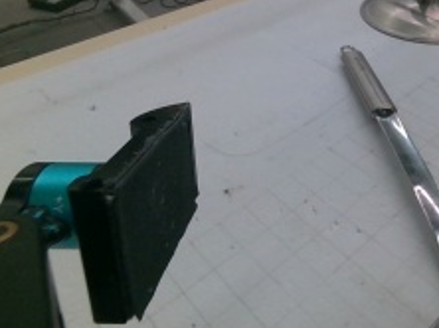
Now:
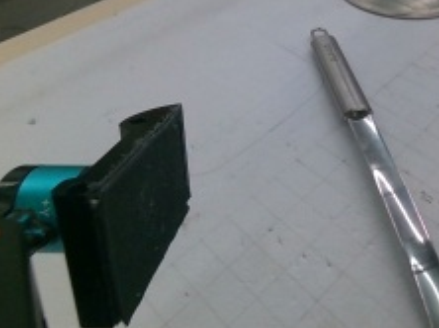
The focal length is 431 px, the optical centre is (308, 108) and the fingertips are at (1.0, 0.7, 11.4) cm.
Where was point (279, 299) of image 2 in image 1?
[315, 255]
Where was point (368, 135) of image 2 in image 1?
[394, 129]
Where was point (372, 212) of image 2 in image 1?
[397, 192]
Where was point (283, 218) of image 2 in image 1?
[317, 192]
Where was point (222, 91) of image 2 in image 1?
[260, 92]
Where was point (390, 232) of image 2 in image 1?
[414, 208]
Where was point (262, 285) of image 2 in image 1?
[299, 244]
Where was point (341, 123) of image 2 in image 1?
[368, 121]
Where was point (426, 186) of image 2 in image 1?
out of view
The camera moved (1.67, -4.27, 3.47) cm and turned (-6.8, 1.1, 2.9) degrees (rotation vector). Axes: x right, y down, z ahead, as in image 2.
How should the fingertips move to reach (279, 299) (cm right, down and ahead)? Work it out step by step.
In image 1: (315, 255)
Lens distortion: small
Corrected for the turn = (315, 255) rotated by (6.8, -1.1, -2.9) degrees = (313, 200)
Shift in y = 200 - 299 = -99 px
Pixels from centre = 200 - 108 = 92 px
Depth = (focal length * move down - pixels from centre * move ahead) / shift = (431 * (-4.27) - 92 * 3.47) / (-99) = (-1840.37 - 319.24) / (-99) = -2159.61 / (-99) = 21.8 cm
Right of the camera = (x - centre x) * depth / focal length = (279 - 308) * 21.8 / 431 = -1.5 cm
Down from the camera = (y - centre y) * depth / focal length = (299 - 108) * 21.8 / 431 = 9.7 cm
From the fingertips = (right, down, depth) - fingertips = (-1.5, 9.7, 21.8) - (1.0, 0.7, 11.4) = (-2.5, 9.0, 10.4) cm
If I closed now, would that point be between the fingertips? no
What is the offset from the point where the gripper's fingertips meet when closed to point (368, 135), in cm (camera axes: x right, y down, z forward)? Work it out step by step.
In image 1: (394, 129)
Lens distortion: small
Corrected for the turn = (394, 129) rotated by (6.8, -1.1, -2.9) degrees = (385, 74)
Shift in y = 74 - 135 = -61 px
Pixels from centre = 74 - 108 = -34 px
Depth = (focal length * move down - pixels from centre * move ahead) / shift = (431 * (-4.27) - (-34) * 3.47) / (-61) = (-1840.37 - (-117.98)) / (-61) = -1722.39 / (-61) = 28.2 cm
Right of the camera = (x - centre x) * depth / focal length = (368 - 308) * 28.2 / 431 = 3.9 cm
Down from the camera = (y - centre y) * depth / focal length = (135 - 108) * 28.2 / 431 = 1.8 cm
From the fingertips = (right, down, depth) - fingertips = (3.9, 1.8, 28.2) - (1.0, 0.7, 11.4) = (2.9, 1.1, 16.8) cm
If I closed now, would that point be between the fingertips? no
